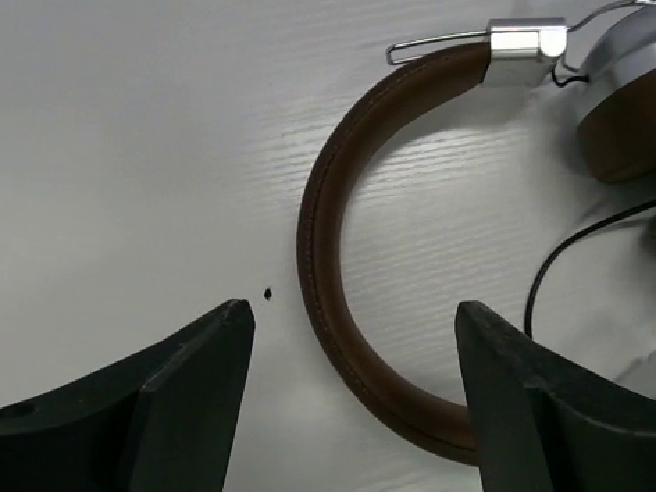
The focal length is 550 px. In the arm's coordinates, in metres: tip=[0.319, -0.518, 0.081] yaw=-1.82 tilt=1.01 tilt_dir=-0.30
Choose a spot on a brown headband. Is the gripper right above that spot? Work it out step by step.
Brown headband: at (428, 420)
Going straight down, the gripper lands at: (347, 311)
Gap right in the picture ≈ 0.028 m
Gap up in the picture ≈ -0.037 m
Picture right, in the arm's axes = (cos(yaw), sin(yaw)) = (cos(-1.82), sin(-1.82)) = (-0.247, -0.969)
Picture up, in the arm's axes = (-sin(yaw), cos(yaw)) = (0.969, -0.247)
Move = gap right × picture right + gap up × picture up = 0.028 × (-0.247, -0.969) + (-0.037) × (0.969, -0.247) = (-0.043, -0.018) m
Target = tip + move = (0.319, -0.518) + (-0.043, -0.018) = (0.276, -0.536) m
Distance to move = √((-0.043)² + (-0.018)²) = 0.047 m
Lined up (within 0.02 m)? 0.047 ≥ 0.02, so no
